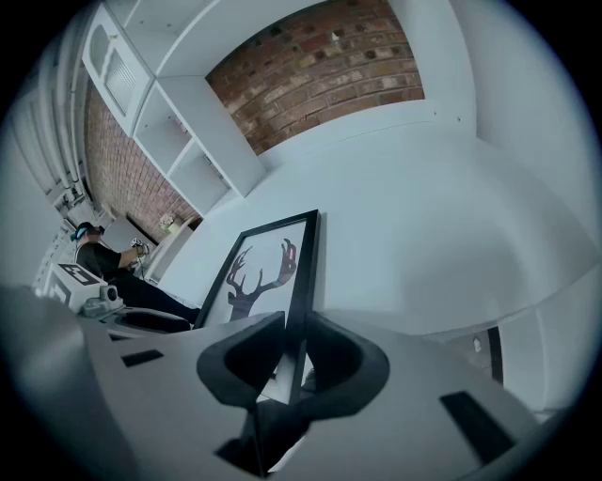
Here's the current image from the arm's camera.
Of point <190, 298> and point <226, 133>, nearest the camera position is point <190, 298>.
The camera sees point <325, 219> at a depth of 19.7 centimetres.
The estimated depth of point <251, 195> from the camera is 44.2 centimetres.
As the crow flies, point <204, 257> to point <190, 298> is 11.2 centimetres.
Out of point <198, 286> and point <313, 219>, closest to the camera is point <313, 219>.
